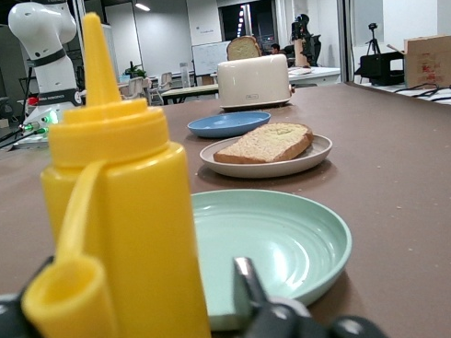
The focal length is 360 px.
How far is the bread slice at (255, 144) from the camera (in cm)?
56.0
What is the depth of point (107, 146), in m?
0.098
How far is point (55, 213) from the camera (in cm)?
10.4
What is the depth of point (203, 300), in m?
0.124
